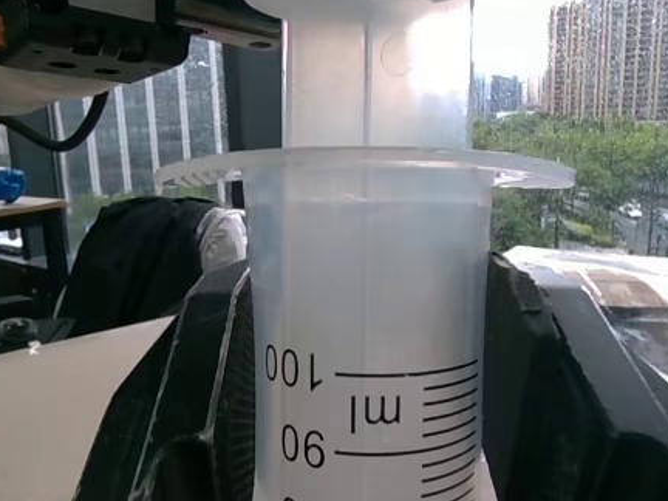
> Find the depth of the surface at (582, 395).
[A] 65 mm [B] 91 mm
A
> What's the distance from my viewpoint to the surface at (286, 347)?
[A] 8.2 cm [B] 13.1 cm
A
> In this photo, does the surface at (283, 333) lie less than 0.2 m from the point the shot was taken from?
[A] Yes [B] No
A
